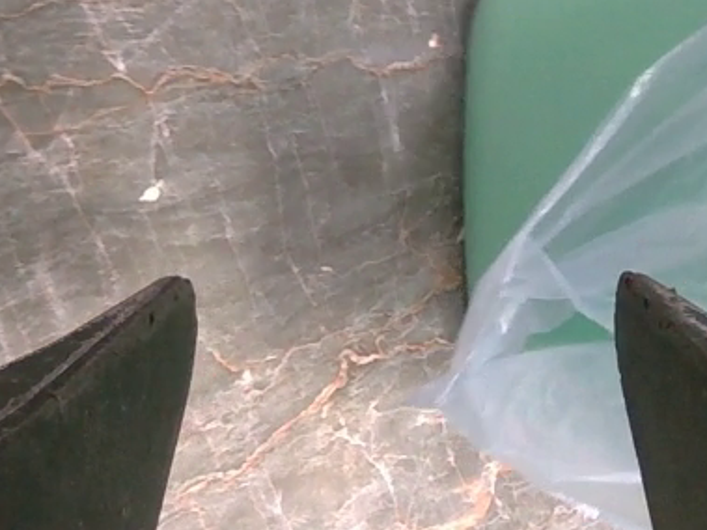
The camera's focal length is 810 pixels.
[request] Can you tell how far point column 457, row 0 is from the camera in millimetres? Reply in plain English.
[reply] Approximately 260 millimetres.
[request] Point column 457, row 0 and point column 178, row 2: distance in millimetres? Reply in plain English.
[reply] ~99 millimetres
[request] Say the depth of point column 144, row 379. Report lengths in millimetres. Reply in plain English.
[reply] About 124 millimetres from the camera.
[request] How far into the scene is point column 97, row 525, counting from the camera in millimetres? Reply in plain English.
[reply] 108 millimetres from the camera.
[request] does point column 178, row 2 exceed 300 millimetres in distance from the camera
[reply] No
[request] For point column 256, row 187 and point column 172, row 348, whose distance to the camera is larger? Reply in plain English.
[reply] Point column 256, row 187, I'd say.
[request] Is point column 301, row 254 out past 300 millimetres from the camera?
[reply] No
